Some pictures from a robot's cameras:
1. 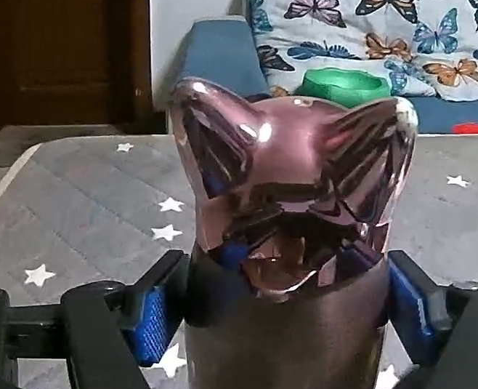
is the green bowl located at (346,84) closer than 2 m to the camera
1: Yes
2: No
1: Yes
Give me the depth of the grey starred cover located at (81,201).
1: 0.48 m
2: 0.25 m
1: 0.48 m
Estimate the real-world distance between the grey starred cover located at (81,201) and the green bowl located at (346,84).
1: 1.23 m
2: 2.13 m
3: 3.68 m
1: 1.23 m
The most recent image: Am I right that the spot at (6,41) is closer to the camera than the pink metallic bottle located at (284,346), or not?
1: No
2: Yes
1: No
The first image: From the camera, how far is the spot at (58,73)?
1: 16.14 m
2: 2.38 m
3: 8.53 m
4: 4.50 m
2: 2.38 m
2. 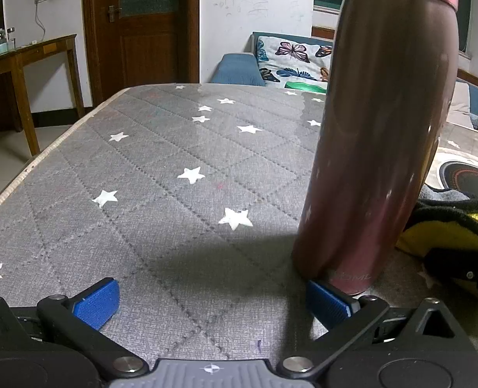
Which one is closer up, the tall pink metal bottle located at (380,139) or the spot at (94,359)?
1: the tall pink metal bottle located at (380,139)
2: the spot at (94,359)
2: the spot at (94,359)
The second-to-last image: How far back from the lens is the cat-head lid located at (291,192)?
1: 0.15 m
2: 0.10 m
2: 0.10 m
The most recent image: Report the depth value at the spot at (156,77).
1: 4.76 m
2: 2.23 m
2: 2.23 m
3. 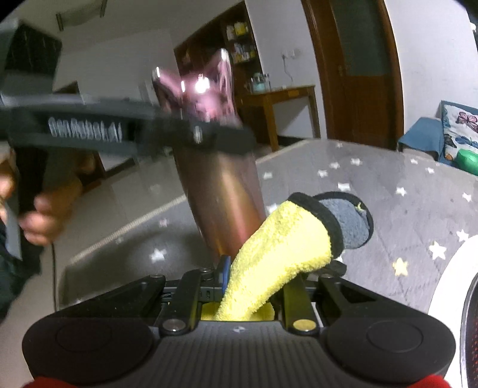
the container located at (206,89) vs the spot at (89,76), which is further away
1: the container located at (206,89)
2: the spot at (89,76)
2: the spot at (89,76)
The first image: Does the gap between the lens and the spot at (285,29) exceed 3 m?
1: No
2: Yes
1: No
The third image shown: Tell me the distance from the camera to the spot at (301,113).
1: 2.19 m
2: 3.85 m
1: 2.19 m
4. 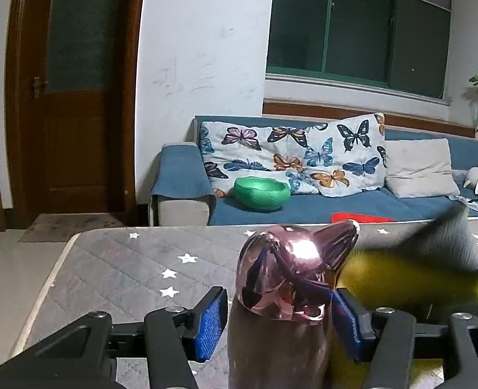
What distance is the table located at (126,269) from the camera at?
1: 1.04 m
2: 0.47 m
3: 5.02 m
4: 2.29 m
2: 0.47 m
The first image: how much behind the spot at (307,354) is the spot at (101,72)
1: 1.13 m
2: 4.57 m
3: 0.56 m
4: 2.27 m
4: 2.27 m
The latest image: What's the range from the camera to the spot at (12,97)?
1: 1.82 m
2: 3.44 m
1: 1.82 m
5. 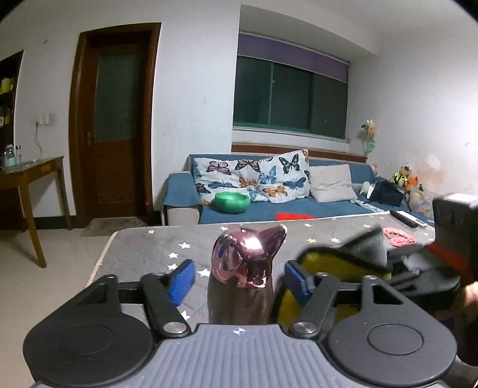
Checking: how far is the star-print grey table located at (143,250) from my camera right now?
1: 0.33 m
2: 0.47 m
2: 0.47 m
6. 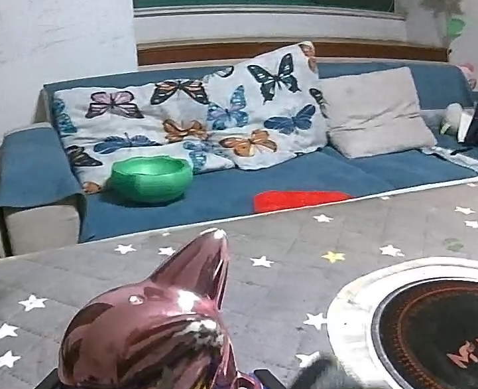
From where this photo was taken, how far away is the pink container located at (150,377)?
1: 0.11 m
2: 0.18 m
1: 0.11 m
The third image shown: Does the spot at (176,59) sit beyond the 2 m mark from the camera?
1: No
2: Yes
2: Yes
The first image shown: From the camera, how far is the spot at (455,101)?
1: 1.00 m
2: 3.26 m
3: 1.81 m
3: 1.81 m
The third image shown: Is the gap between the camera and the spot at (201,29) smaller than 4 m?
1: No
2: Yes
2: Yes
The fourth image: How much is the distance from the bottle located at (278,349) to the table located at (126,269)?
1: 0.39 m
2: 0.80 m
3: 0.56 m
1: 0.39 m
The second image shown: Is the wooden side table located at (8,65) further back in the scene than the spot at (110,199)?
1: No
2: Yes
2: Yes
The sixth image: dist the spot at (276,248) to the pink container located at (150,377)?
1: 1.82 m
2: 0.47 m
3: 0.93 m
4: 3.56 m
2: 0.47 m
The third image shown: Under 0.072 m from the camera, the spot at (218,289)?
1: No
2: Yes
1: No
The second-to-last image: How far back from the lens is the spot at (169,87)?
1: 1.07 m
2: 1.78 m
2: 1.78 m
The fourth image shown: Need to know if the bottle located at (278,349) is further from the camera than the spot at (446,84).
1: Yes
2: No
2: No
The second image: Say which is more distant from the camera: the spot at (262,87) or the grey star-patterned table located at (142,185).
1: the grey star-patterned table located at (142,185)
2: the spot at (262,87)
2: the spot at (262,87)
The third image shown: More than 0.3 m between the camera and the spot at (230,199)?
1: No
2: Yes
1: No
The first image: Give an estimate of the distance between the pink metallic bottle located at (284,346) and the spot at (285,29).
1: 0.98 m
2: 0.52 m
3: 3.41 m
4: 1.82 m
4: 1.82 m
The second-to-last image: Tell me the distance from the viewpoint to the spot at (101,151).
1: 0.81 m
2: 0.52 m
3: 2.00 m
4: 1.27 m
3: 2.00 m
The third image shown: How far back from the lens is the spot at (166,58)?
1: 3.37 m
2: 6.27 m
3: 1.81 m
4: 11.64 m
1: 3.37 m
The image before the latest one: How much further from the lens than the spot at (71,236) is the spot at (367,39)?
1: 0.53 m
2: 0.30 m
2: 0.30 m
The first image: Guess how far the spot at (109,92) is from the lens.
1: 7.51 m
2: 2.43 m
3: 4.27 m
2: 2.43 m
